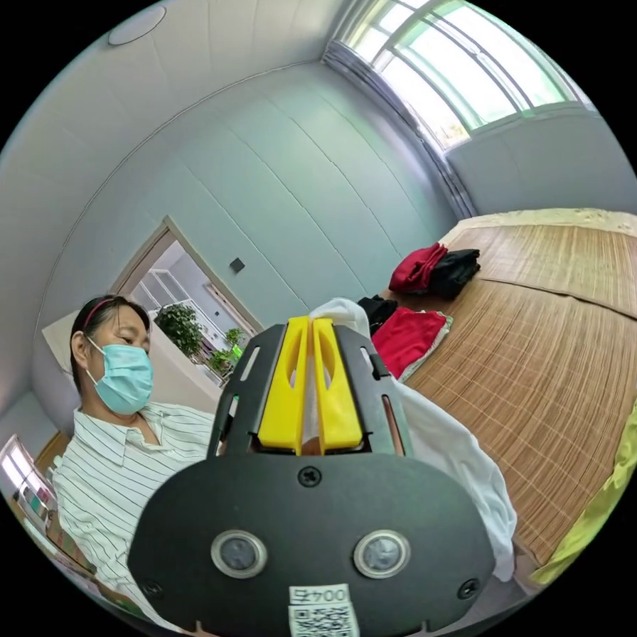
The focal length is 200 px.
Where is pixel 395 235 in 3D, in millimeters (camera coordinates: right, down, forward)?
(937, -1009, 2210)

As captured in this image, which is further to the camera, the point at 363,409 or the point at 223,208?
the point at 223,208

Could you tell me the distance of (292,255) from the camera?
196.6 cm

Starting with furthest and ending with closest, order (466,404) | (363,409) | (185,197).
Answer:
(185,197), (466,404), (363,409)

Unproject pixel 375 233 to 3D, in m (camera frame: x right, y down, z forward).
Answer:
(0.662, -0.984, 2.142)

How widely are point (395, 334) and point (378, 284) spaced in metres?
1.432

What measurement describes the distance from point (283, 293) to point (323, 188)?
1.230 metres

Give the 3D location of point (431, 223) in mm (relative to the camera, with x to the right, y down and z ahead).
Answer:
(1540, -1298, 2292)

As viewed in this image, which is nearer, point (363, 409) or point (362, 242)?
point (363, 409)

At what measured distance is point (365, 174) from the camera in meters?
1.962

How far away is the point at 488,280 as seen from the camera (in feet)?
2.751

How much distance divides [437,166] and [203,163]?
2.838 m

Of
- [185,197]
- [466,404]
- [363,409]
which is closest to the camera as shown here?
[363,409]

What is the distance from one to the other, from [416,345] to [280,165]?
83.90 inches

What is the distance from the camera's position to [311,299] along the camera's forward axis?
211.1 centimetres

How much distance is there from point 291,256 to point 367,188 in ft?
3.987

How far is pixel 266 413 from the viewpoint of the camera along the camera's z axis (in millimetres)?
66

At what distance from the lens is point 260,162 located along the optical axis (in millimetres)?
1676

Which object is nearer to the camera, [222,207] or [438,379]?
[438,379]

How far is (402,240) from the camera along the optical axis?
2245mm

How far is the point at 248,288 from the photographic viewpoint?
1.925 m

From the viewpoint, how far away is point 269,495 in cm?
3.8

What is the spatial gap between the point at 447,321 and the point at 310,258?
5.003ft
